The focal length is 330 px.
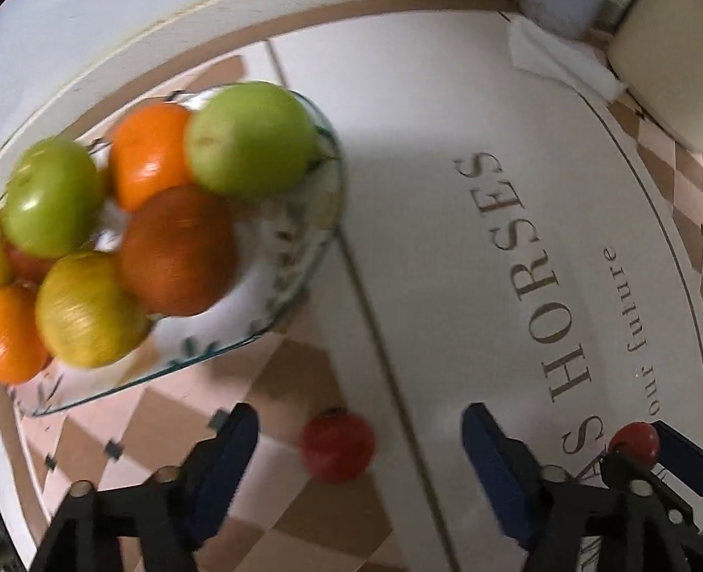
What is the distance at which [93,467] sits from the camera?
136 mm

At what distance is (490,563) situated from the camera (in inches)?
4.53

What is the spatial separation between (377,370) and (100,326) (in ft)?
0.405

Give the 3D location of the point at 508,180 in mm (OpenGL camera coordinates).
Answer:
(89, 62, -168)

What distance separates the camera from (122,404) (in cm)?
14.6

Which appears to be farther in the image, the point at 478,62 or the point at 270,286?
the point at 478,62

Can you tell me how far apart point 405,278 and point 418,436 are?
74 millimetres

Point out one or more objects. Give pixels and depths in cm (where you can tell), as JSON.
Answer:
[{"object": "red tomato", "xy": [338, 447], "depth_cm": 11.5}, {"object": "glass fruit bowl", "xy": [297, 274]}]

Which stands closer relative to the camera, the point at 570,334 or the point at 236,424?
the point at 236,424

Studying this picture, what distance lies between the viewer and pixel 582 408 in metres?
0.134

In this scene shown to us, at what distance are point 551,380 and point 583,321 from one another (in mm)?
39

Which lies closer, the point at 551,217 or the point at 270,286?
the point at 270,286

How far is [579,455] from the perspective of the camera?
0.127 m

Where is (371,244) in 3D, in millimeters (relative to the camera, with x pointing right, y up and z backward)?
(10, 20, -161)

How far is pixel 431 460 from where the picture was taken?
133 millimetres

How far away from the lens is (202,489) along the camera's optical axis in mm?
63

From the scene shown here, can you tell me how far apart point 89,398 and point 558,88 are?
369 millimetres

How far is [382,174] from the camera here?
0.171m
